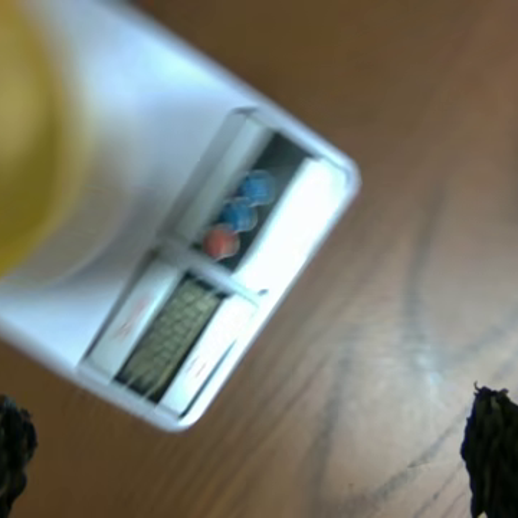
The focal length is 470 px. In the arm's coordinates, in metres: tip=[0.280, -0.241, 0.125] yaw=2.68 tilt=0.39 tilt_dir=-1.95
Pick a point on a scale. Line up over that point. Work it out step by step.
Scale: pixel (135, 307)
Spot straight below the gripper: (255, 316)
Gap right in the image ≈ -0.053 m
Gap up in the image ≈ 0.005 m
Image right, in the arm's axes = (cos(yaw), sin(yaw)) = (cos(2.68), sin(2.68)) = (-0.895, 0.445)
Image up, in the arm's axes = (-sin(yaw), cos(yaw)) = (-0.445, -0.895)
Move = gap right × image right + gap up × image up = -0.053 × (-0.895, 0.445) + 0.005 × (-0.445, -0.895) = (0.045, -0.028) m
New position = tip + move = (0.280, -0.241) + (0.045, -0.028) = (0.325, -0.269) m
Distance to move = √(0.045² + (-0.028)²) = 0.053 m
Lined up before the move (within 0.02 m)? 0.053 ≥ 0.02, so no
